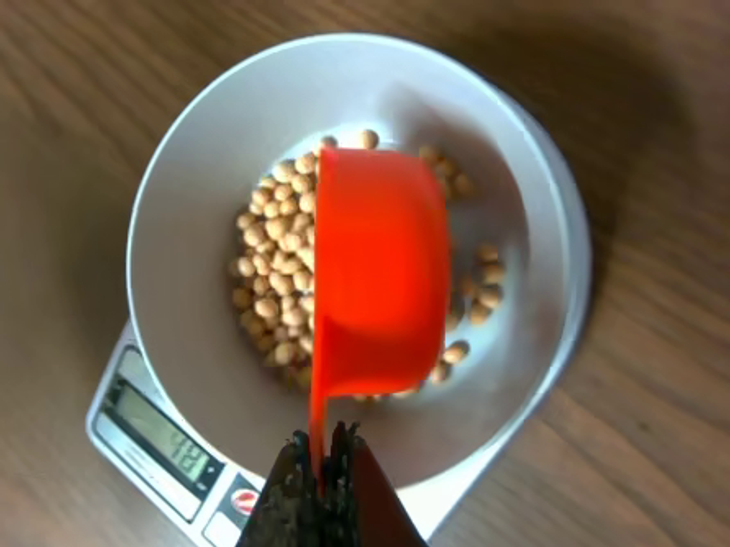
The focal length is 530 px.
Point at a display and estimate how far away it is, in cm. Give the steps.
Position in the image: (135, 408)
Edge pixels: (121, 396), (201, 470)
Span in the image = √((201 - 121)² + (470 - 396)²) = 109 px
Real span ≈ 5.1 cm
Distance from the camera = focal length × real span / span in the image = 530 × 5.1 / 109 = 24.8 cm
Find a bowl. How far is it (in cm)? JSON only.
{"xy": [331, 84], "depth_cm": 14.9}
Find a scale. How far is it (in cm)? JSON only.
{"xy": [200, 488], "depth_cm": 23.2}
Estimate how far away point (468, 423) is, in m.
0.138
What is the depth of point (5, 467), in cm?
29.9
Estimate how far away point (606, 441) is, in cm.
18.9
